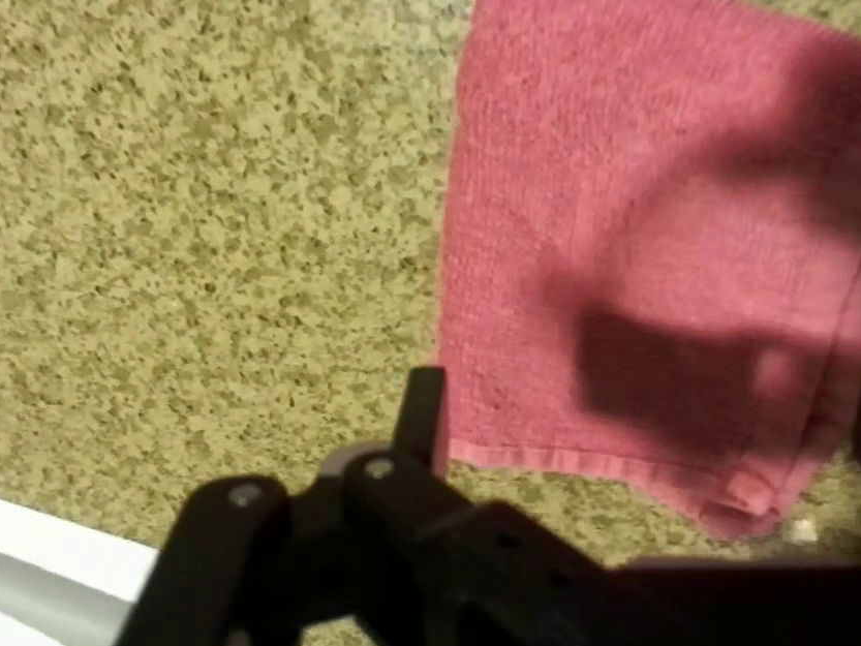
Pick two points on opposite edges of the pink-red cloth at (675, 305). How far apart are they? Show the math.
True size ≈ 14.8 cm
Edges: (624, 481), (762, 11)
Size in pixels = sqrt((762 - 624)^2 + (481 - 11)^2) = 490 px
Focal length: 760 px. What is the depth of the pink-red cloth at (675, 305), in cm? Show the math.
Depth = focal length * true size / size in pixels = 760 * 14.8 / 490 = 23.0 cm
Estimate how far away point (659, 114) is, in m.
0.211
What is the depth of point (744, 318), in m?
0.224
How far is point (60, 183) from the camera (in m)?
0.291
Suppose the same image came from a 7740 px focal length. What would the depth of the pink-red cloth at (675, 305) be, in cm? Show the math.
Depth = focal length * true size / size in pixels = 7740 * 14.8 / 490 = 233.8 cm
